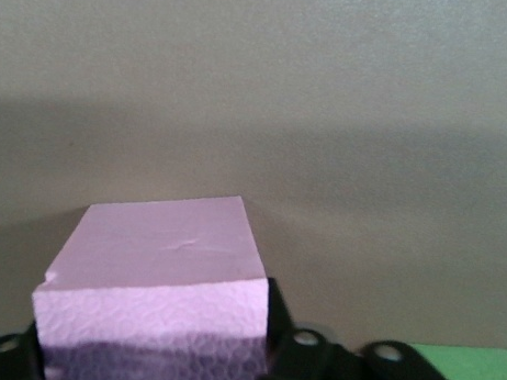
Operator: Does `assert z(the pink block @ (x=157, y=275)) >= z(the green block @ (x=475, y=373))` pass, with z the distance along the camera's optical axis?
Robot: no
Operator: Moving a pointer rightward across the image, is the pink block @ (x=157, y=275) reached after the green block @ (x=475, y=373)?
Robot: no
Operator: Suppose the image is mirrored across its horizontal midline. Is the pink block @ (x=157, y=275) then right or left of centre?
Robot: left
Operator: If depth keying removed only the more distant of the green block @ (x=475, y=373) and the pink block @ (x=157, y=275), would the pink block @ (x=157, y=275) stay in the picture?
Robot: yes
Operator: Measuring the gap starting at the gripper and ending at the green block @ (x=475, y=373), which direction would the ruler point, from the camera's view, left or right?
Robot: right
